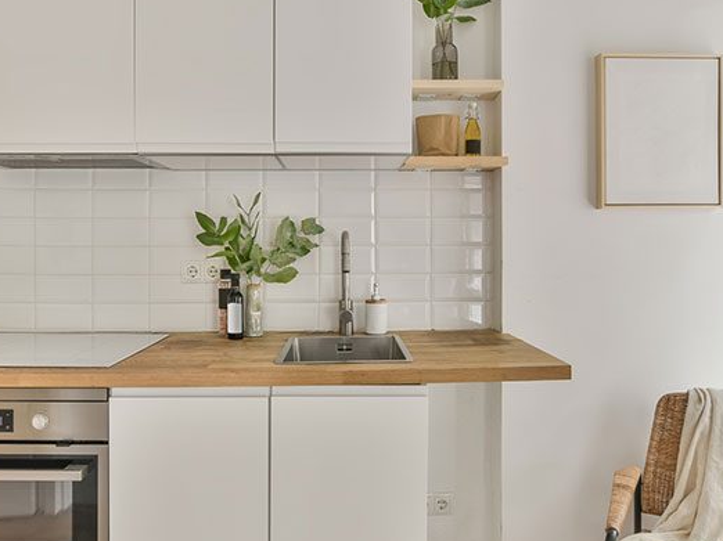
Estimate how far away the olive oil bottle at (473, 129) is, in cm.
215.0
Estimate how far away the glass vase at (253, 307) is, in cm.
216.0
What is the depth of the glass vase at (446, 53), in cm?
218.2
